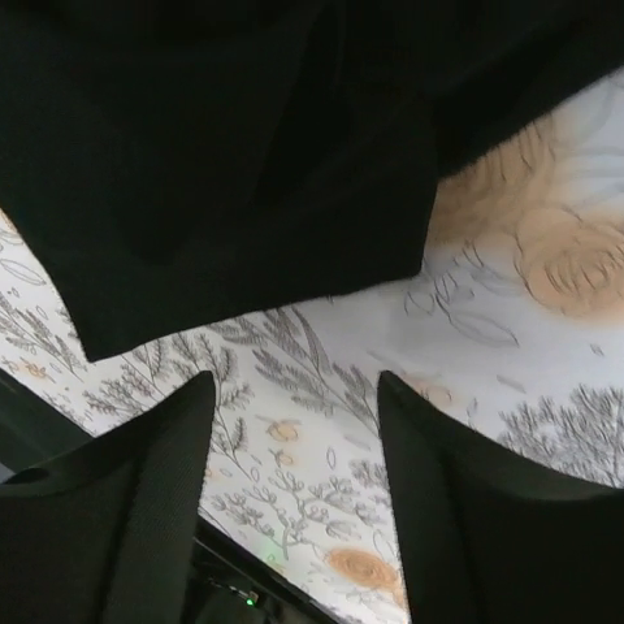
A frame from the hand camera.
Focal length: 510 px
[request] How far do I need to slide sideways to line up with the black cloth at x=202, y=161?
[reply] 2.3 centimeters left
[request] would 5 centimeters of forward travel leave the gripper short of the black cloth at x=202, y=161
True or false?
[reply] false
